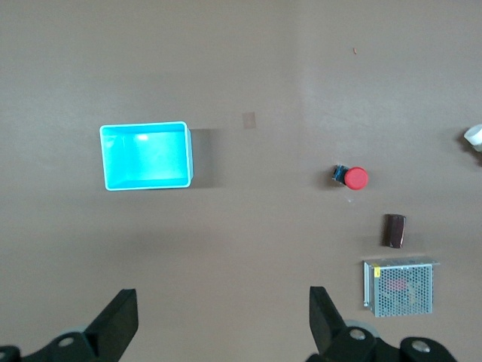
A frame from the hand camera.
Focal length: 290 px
Moving the blue bin at pixel (147, 154) away from the photo's centre by pushing: which side is the pusher on, right or left? Answer: Right.
Ignoring the half of the frame that the part of the blue bin at pixel (147, 154) is in, which half remains to look at, right or left? Answer: Right.
Imagine arms parked at each side of the frame. Which arm, left or right, would need to stretch less to reach the red button at pixel (355, 176)? Answer: Right.
The red button at pixel (355, 176) never gets reached by a sideways scan starting at the image centre if the scan goes which way, right or left? Answer: Left.
